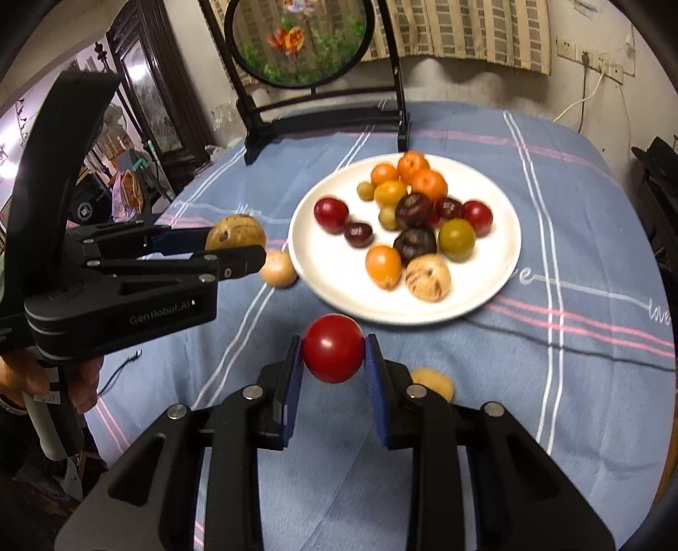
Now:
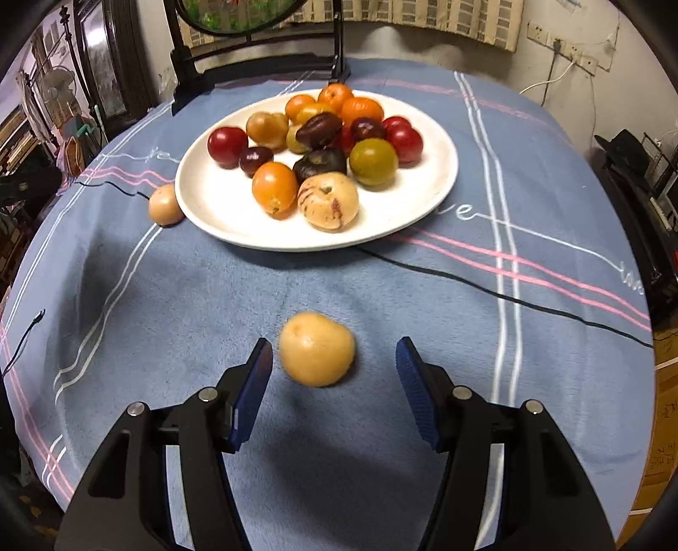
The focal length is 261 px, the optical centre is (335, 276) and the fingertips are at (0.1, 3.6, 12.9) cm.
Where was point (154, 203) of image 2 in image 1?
[268, 269]
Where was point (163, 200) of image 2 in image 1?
[277, 267]
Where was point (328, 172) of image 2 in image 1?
[427, 253]
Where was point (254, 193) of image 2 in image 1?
[367, 270]
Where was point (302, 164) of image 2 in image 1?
[402, 242]
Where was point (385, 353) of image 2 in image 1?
[470, 393]
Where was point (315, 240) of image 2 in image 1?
[422, 313]
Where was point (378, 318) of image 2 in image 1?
[465, 367]
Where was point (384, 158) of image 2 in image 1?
[467, 239]
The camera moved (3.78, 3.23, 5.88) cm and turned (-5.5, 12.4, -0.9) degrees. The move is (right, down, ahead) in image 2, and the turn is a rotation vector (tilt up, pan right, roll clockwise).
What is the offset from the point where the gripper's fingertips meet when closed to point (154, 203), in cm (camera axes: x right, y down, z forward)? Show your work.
Match in image 1: (268, 269)
Lens distortion: too large to triangulate
Depth ≈ 19.3 cm
Right of the camera ≈ -16.8 cm
Down from the camera ≈ -6.8 cm
Offset = (right, down, depth) - fingertips = (-16.8, -6.8, 19.3) - (0.1, 3.6, 12.9) = (-16.9, -10.4, 6.4) cm
If I closed now, would that point be between the fingertips? no
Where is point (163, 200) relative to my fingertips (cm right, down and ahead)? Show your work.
Match in image 1: (277, 267)
Lens distortion: too large to triangulate
Depth ≈ 19.2 cm
Right of the camera ≈ -15.6 cm
Down from the camera ≈ -6.9 cm
Offset = (right, down, depth) - fingertips = (-15.6, -6.9, 19.2) - (0.1, 3.6, 12.9) = (-15.7, -10.5, 6.3) cm
If I closed now, would that point be between the fingertips? no
